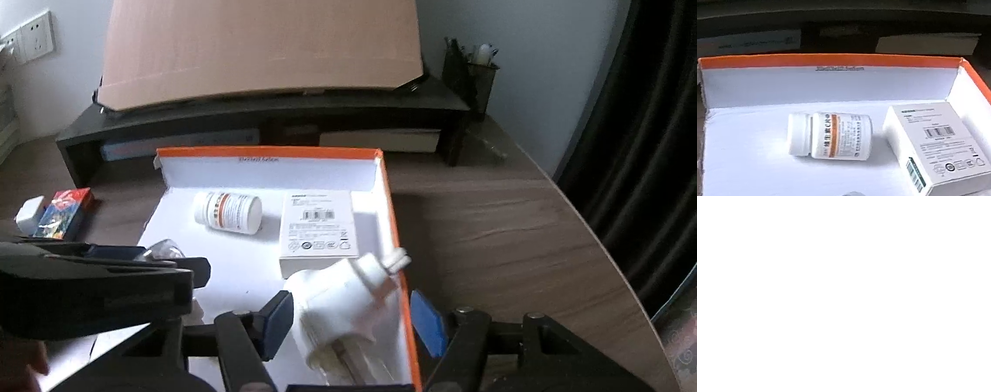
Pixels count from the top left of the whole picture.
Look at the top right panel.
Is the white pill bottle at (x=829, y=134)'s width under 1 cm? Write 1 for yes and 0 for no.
0
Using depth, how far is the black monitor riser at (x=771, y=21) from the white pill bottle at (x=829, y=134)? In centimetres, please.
10.2 cm.
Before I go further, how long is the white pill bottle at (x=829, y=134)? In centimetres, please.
5.5 cm.
